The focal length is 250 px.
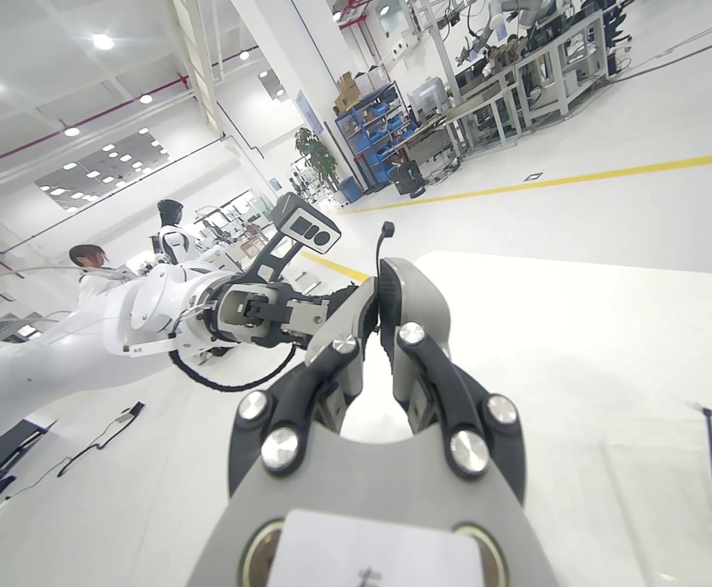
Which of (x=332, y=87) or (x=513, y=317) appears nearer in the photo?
(x=513, y=317)

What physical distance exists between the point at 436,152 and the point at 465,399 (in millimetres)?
4508

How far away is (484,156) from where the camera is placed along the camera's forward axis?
11.174ft

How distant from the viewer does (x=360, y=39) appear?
5.614m

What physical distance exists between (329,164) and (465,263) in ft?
16.807

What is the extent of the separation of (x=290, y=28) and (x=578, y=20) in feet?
12.500

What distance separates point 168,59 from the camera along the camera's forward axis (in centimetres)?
512.1

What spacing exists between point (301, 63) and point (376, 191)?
2.290 m

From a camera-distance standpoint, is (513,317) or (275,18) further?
(275,18)

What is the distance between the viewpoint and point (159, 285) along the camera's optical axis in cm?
26.1

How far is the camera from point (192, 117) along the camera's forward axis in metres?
5.831

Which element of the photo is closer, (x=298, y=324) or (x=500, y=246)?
(x=298, y=324)

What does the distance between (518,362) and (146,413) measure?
139.45 inches

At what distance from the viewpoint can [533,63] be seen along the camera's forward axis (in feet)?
9.756

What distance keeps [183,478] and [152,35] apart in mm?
6989

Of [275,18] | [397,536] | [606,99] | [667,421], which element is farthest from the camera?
[275,18]

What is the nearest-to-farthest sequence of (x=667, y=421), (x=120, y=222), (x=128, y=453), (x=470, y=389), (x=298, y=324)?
(x=470, y=389) < (x=298, y=324) < (x=667, y=421) < (x=128, y=453) < (x=120, y=222)

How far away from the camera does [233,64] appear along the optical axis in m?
5.615

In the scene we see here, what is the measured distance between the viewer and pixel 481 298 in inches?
17.88

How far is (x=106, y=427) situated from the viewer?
2.668 m

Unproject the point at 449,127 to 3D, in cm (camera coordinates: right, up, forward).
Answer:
(106.8, 217.4, 364.9)

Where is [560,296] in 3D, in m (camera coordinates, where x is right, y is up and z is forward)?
(0.279, -0.033, 0.377)

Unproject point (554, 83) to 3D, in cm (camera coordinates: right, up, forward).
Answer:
(203.2, 220.2, 285.1)
